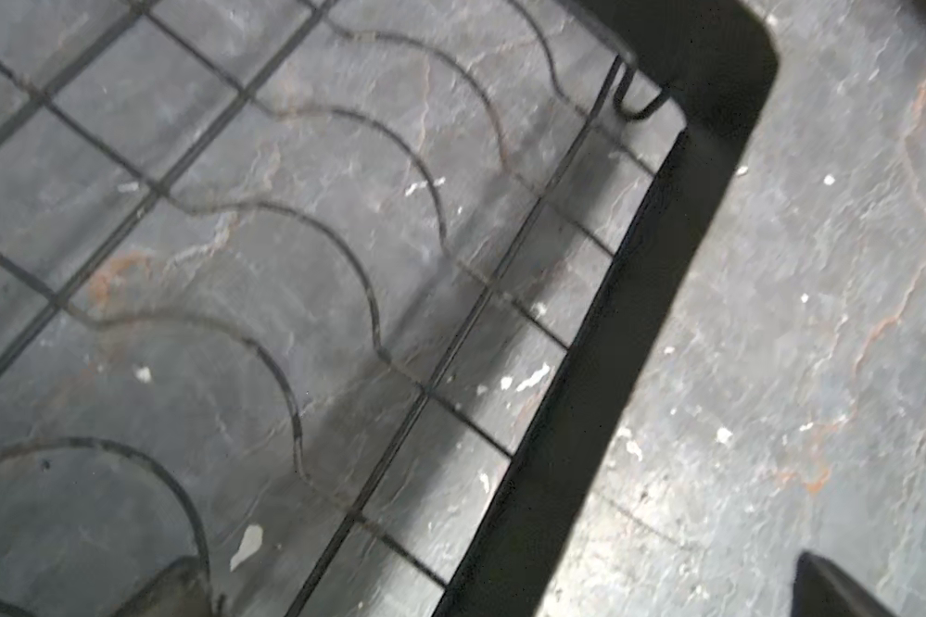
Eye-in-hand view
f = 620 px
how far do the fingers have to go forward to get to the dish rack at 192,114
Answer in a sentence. Depth-wise, along the approach, the dish rack at 192,114 lies in front of the fingers by 4.9 inches.
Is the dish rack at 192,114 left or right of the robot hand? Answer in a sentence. In this image, the dish rack at 192,114 sits on the gripper's left.
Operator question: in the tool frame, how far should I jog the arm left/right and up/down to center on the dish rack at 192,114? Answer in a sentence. The in-plane displacement from the gripper axis to the dish rack at 192,114 amounts to 3.8 inches left and 1.2 inches up.
